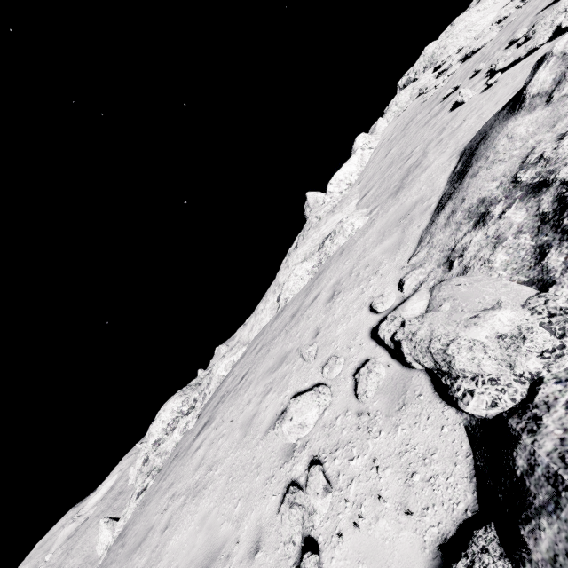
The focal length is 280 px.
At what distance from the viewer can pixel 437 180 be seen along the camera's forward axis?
8234 mm

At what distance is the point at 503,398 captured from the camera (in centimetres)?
283

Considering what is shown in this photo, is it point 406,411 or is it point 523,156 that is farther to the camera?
point 523,156

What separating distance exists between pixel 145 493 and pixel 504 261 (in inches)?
594

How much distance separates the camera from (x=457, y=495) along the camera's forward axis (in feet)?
9.21

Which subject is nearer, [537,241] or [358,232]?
[537,241]

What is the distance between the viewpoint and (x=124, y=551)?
7848 millimetres

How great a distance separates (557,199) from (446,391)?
2.83m

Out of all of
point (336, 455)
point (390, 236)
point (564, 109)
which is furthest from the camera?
point (390, 236)

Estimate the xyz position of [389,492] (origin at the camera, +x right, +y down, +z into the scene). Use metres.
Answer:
(1.22, 2.41, 3.29)

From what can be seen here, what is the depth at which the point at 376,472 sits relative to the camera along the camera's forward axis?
3.56m

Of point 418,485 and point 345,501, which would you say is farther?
point 345,501

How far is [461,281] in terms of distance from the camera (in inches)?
164

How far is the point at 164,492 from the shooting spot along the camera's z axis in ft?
27.7

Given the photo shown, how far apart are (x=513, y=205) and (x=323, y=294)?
5.22 m

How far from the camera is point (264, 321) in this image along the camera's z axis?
45.9ft

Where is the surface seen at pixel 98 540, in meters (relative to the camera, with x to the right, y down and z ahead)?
(-13.55, 18.73, 20.70)

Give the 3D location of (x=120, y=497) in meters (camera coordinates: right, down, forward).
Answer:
(-34.31, 44.72, 59.50)

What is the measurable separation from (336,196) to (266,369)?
56.8 feet

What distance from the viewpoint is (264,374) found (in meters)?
8.25

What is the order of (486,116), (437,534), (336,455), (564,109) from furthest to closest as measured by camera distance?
(486,116), (564,109), (336,455), (437,534)

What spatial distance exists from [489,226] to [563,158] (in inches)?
46.9

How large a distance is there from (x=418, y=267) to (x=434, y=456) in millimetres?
3606
